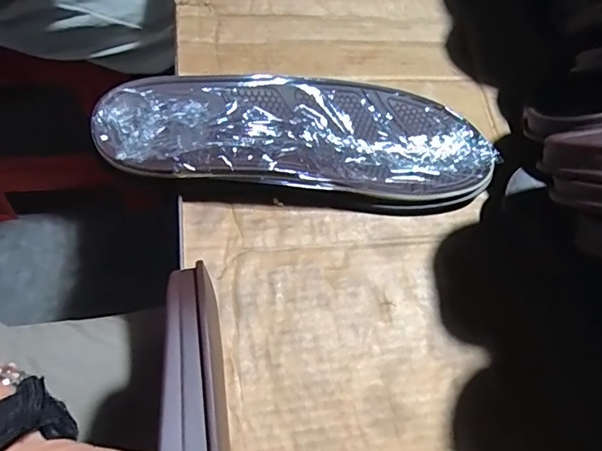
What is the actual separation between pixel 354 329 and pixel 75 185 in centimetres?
86.9

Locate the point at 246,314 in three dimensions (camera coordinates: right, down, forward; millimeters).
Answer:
(-34, 55, 313)

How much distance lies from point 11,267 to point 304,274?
967mm

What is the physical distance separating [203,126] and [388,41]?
0.639 ft

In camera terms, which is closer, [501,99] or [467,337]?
[467,337]

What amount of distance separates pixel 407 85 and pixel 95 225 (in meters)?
0.896

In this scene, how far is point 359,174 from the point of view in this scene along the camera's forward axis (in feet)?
1.131

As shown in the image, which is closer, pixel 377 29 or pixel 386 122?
pixel 386 122

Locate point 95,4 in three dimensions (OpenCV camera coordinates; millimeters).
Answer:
(-254, -274, 598)

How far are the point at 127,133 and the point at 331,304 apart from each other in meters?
0.171

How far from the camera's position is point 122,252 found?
3.795 feet

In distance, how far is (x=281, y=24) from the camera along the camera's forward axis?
0.409 m

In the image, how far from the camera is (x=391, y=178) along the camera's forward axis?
0.343 m

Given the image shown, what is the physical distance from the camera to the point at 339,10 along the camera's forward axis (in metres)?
0.418

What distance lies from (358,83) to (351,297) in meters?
0.170

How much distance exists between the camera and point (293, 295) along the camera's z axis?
1.063ft

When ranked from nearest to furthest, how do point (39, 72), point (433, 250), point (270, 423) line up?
1. point (270, 423)
2. point (433, 250)
3. point (39, 72)

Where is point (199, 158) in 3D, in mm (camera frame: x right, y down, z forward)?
(-63, -43, 311)

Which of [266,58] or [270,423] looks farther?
[266,58]

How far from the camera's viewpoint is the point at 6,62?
734 mm

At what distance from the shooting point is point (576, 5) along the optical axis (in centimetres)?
34.9

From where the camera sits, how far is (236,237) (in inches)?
13.13

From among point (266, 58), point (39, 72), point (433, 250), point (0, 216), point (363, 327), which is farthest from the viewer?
point (0, 216)
